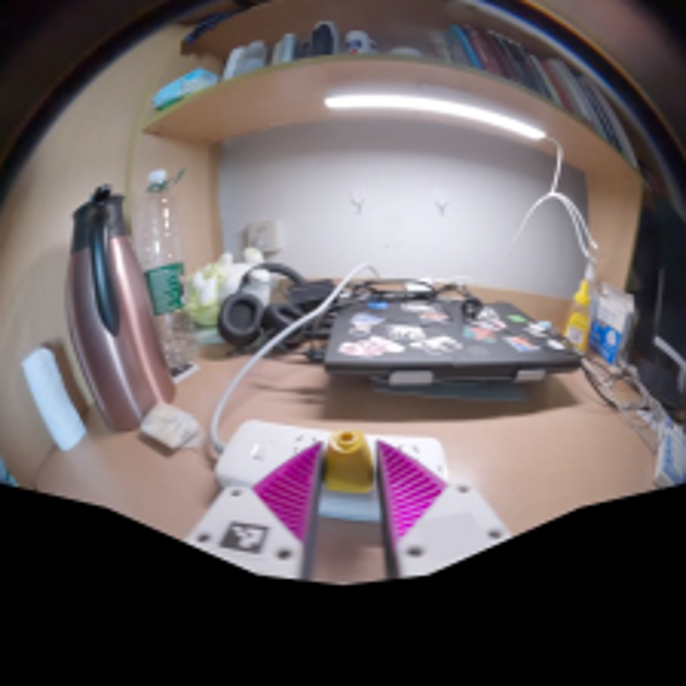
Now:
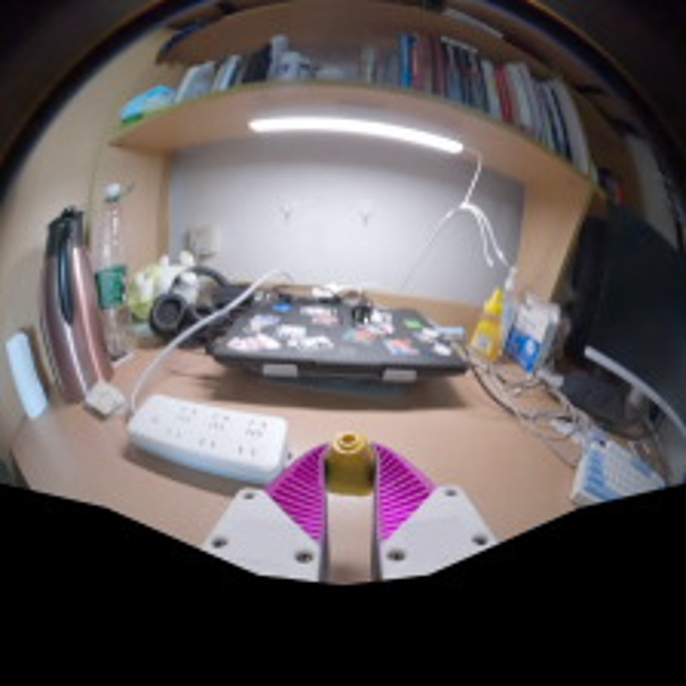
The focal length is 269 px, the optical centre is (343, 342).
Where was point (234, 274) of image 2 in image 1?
[308, 270]
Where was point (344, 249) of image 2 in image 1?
[422, 241]
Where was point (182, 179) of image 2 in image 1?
[232, 173]
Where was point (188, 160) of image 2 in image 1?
[237, 153]
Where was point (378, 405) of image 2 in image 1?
[507, 410]
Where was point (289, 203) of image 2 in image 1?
[359, 193]
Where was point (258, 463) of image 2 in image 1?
hidden
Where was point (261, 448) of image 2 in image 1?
hidden
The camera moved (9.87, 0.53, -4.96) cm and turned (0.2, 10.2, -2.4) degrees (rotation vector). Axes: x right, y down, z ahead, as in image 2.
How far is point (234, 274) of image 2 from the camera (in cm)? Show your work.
Match in image 1: (308, 270)
Lens distortion: too large to triangulate
Depth ≈ 74.6 cm
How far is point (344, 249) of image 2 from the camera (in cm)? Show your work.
Match in image 1: (422, 241)
Lens distortion: too large to triangulate
Depth ≈ 73.0 cm
